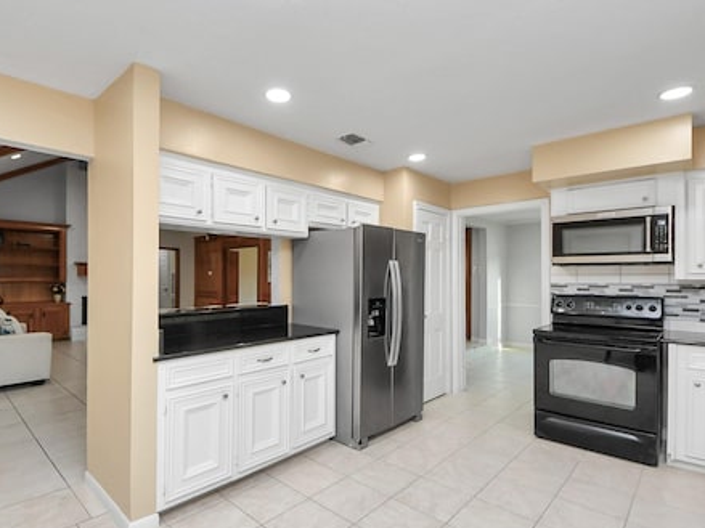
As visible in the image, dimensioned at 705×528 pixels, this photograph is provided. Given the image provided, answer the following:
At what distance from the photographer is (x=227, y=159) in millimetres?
2900

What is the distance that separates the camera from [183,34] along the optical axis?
6.34 feet

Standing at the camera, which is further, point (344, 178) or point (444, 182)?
point (444, 182)

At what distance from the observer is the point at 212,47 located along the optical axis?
2.05 m

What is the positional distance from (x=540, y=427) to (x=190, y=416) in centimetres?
274

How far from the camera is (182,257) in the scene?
3.76 metres

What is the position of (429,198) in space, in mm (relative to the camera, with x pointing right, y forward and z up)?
(805, 4612, 708)

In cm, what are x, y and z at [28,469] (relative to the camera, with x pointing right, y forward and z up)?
(-223, 271, -141)

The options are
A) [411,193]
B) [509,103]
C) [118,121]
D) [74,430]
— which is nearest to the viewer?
[118,121]

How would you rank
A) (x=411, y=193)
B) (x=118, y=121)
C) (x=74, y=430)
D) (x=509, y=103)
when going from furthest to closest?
1. (x=411, y=193)
2. (x=74, y=430)
3. (x=509, y=103)
4. (x=118, y=121)

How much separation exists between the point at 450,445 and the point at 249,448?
1.61m

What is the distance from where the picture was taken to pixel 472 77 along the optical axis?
2.46 m

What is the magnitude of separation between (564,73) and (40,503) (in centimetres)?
386

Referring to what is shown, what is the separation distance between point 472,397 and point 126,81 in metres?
4.33

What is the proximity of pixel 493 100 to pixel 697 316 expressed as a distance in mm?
2439

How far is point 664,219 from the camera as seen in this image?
11.0 feet

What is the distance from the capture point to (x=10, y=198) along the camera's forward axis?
726 cm

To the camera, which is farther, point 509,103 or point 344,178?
point 344,178

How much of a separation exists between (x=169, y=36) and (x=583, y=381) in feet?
11.6

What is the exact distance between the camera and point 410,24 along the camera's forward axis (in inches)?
75.3

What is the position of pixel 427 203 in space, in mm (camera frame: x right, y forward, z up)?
(781, 4570, 650)

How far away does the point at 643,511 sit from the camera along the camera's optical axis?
8.31 feet

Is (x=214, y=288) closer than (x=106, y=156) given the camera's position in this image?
No
